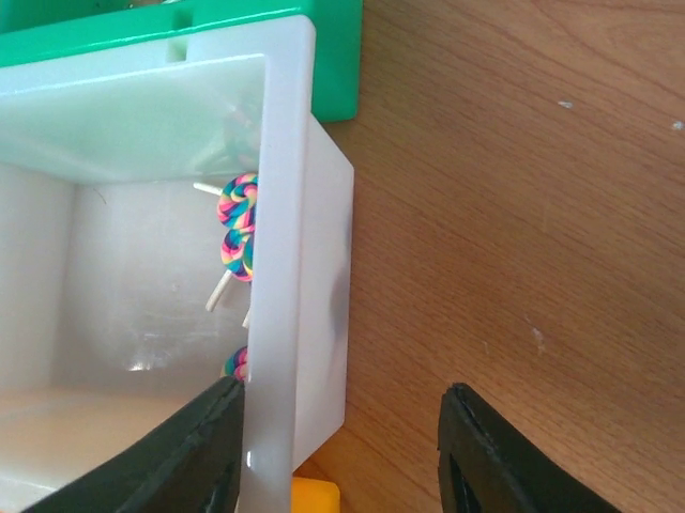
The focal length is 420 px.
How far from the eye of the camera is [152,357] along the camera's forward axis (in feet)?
0.604

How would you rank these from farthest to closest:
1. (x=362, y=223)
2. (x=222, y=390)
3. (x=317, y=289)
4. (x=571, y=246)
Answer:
(x=362, y=223) → (x=571, y=246) → (x=317, y=289) → (x=222, y=390)

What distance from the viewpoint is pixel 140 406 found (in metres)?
0.173

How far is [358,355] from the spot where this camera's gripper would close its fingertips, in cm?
6.6

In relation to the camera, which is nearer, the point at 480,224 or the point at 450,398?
the point at 450,398

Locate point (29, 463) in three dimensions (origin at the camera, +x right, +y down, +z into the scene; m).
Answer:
(-0.093, 0.062, 0.123)

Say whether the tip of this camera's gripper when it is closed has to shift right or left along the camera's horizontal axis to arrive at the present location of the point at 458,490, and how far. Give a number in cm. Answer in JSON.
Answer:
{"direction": "right", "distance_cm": 2.2}

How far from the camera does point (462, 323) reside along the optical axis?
0.499 ft

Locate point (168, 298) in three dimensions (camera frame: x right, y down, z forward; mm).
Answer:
(-78, 19, 185)

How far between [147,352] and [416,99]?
0.159 m

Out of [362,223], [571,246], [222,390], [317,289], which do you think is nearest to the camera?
[222,390]

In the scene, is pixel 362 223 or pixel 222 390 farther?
pixel 362 223

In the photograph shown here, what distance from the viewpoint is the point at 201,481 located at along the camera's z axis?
0.071 meters

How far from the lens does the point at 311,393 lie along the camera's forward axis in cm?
12.3

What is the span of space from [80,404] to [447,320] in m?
0.157

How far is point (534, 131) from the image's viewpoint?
0.506 ft

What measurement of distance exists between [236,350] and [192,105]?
0.096 meters

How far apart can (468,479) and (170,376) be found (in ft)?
0.466

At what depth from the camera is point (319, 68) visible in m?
0.127

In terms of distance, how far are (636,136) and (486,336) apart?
87 millimetres

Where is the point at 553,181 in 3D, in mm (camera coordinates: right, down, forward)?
(76, -27, 150)

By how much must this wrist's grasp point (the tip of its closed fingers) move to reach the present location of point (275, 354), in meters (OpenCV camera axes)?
(-0.015, -0.013, -0.008)

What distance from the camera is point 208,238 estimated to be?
7.22 inches

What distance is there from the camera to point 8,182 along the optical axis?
17.5 cm

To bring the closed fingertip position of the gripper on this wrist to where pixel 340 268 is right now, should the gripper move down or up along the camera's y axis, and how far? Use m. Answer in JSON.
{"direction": "up", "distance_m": 0.029}

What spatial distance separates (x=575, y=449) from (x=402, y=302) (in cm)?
7.4

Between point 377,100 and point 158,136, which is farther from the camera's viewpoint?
point 377,100
